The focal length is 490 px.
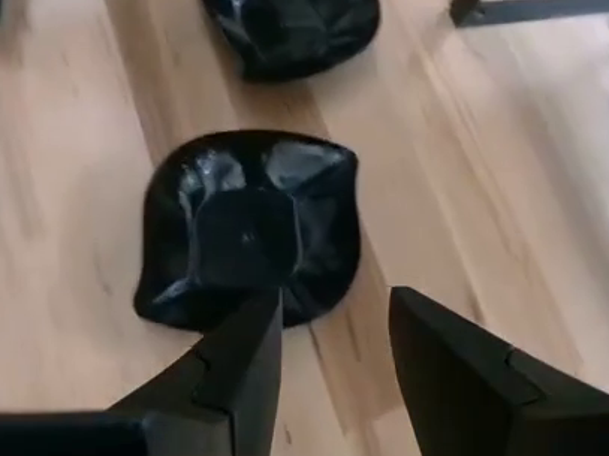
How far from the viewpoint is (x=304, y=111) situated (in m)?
0.244

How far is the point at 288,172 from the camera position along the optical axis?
20.8cm

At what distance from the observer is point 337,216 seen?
216 mm

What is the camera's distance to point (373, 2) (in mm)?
243

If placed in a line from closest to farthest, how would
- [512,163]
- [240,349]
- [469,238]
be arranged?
[240,349], [469,238], [512,163]

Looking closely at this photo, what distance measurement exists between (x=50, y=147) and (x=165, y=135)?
49 mm

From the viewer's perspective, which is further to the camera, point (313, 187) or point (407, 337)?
point (313, 187)

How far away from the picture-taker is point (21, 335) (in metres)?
0.185

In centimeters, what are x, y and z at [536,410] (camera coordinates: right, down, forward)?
(2.7, 2.1, 5.6)

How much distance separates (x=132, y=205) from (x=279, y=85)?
94 millimetres

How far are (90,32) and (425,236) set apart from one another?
18.9 centimetres

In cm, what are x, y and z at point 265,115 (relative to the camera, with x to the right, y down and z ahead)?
(-1.9, -5.5, 23.7)

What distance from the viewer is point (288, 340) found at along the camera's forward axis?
211mm

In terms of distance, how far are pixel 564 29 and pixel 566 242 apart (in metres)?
0.146

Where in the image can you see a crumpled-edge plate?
(288,12)

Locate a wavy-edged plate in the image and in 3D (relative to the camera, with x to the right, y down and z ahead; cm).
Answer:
(241,236), at (-2.5, 0.4, 19.6)

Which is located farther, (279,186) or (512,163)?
(512,163)

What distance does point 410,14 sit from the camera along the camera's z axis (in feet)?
0.917

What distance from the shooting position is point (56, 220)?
19.9cm
